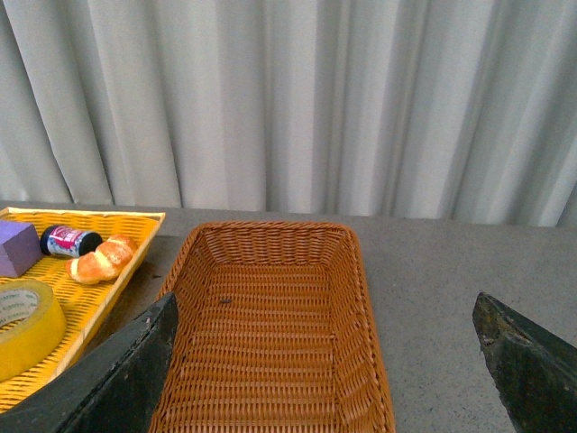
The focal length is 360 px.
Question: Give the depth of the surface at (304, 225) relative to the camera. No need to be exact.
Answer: 54 cm, roughly.

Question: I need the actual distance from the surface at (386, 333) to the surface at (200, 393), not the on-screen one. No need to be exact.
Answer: Around 23 cm, point to point.

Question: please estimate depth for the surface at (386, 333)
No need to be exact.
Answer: I'd say 45 cm.

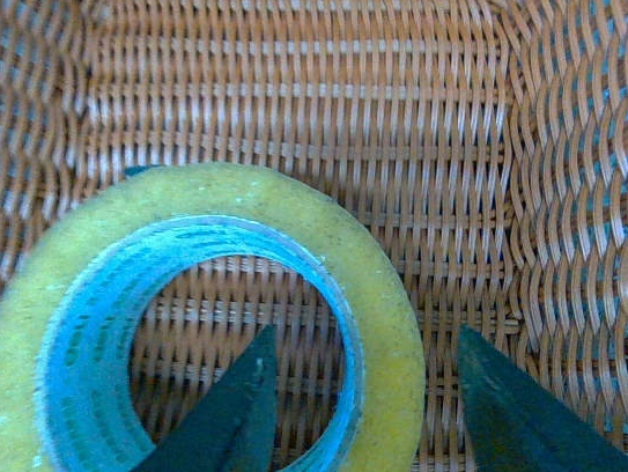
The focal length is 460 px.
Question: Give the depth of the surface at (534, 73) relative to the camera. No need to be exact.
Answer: 17 cm, roughly.

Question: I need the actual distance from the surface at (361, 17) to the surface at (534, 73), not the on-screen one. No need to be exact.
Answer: Around 7 cm, point to point.

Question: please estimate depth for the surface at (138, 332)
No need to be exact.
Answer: I'd say 16 cm.

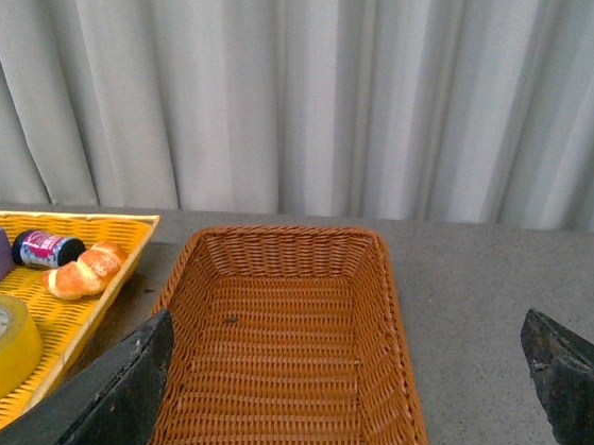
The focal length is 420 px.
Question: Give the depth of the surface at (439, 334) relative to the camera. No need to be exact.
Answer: 47 cm, roughly.

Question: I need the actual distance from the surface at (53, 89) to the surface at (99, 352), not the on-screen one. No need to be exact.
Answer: Around 41 cm, point to point.

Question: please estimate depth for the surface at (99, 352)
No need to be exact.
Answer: I'd say 45 cm.

